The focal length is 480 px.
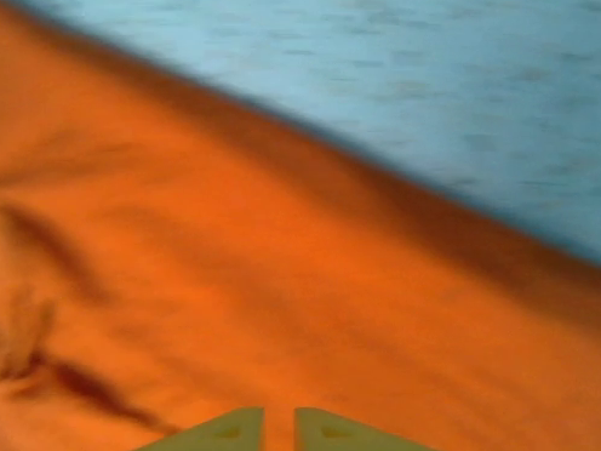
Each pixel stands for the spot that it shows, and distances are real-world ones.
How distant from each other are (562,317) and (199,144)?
11.4cm

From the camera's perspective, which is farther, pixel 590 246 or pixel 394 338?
pixel 394 338

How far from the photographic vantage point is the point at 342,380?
0.15 meters

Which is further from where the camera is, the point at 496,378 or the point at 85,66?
the point at 85,66

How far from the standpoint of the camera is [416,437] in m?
0.15

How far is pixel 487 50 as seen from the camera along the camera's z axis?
0.393 feet

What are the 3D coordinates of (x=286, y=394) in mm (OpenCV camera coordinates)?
(-5, 59, 163)

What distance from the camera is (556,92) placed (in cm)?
11.6

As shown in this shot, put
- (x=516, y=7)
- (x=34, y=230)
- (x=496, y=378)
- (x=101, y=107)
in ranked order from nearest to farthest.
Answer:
1. (x=516, y=7)
2. (x=496, y=378)
3. (x=101, y=107)
4. (x=34, y=230)

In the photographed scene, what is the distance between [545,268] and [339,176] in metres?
0.06

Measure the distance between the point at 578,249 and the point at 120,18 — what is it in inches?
5.96

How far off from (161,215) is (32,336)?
0.326 feet

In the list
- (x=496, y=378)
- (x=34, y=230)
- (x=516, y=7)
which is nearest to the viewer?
(x=516, y=7)

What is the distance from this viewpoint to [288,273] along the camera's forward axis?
0.15 m

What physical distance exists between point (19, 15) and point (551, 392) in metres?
0.21

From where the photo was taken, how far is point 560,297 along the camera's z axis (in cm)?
12.5

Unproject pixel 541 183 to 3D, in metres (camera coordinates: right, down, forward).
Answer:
(0.060, -0.010, 0.122)

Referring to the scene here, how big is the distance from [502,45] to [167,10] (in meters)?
0.10

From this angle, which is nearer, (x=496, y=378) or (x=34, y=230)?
(x=496, y=378)

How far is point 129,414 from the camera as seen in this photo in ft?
0.64

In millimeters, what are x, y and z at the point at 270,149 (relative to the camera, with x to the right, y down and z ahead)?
(-9, -23, 144)

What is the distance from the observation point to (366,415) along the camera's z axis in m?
0.15

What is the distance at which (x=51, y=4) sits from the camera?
0.533 ft
